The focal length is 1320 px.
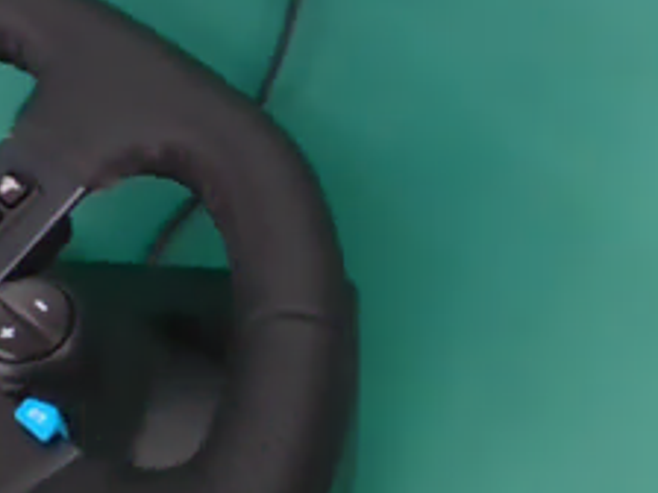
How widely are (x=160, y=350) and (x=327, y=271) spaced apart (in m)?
0.060

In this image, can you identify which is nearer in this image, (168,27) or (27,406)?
(27,406)

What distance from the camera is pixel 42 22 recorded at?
1.142ft

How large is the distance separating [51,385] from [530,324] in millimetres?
221

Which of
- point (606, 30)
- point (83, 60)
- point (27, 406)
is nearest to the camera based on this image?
point (27, 406)

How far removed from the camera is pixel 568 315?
48.6 centimetres

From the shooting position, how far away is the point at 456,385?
1.617ft

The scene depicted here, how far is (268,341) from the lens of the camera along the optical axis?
31.0 centimetres

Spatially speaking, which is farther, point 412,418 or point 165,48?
point 412,418

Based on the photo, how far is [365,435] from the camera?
499 mm

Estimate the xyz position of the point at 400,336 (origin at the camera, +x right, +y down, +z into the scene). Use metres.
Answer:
(0.026, 0.033, 0.493)

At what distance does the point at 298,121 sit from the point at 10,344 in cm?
19.8

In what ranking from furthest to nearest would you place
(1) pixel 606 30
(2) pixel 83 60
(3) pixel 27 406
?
(1) pixel 606 30
(2) pixel 83 60
(3) pixel 27 406

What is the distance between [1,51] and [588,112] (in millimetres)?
216

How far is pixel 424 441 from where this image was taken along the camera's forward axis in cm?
49.7

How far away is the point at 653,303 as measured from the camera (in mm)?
483

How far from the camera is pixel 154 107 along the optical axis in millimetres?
337

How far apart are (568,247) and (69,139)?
8.38 inches

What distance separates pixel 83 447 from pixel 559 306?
23.0 cm

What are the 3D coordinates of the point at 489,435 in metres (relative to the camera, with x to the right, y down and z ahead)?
(0.057, 0.069, 0.495)

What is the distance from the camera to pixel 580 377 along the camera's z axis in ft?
1.604

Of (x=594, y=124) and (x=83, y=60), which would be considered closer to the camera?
(x=83, y=60)

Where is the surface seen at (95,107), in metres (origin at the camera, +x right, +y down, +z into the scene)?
(-0.060, -0.036, 0.337)
